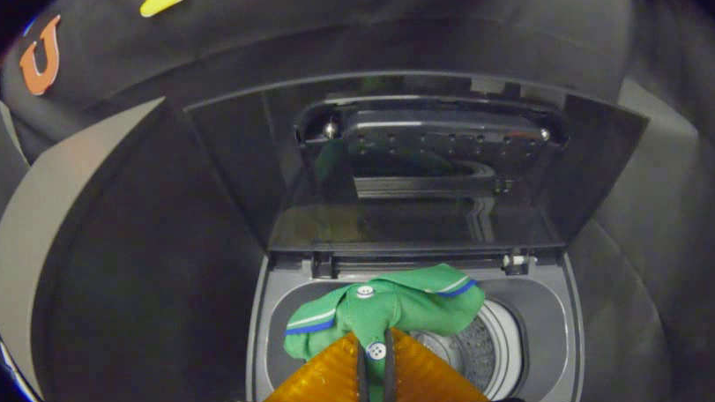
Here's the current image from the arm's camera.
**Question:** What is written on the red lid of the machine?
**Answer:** The lid isn't red; it's dark and see-through.

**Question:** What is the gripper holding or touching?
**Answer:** A piece of green fabric with buttons.

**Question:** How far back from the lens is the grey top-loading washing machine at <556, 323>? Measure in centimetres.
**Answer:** The camera sees the grey top-loading washing machine at <556, 323> at a depth of 23 centimetres.

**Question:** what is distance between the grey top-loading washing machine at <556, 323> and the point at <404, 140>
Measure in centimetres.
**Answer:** The grey top-loading washing machine at <556, 323> and the point at <404, 140> sit about 29 centimetres from each other.

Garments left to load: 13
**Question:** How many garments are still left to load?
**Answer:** 13 garments

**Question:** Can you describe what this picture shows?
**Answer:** An orange-fingered gripper holds a green buttoned garment with blue and white stripes over an open top-loading washing machine, with dark fabric all around.

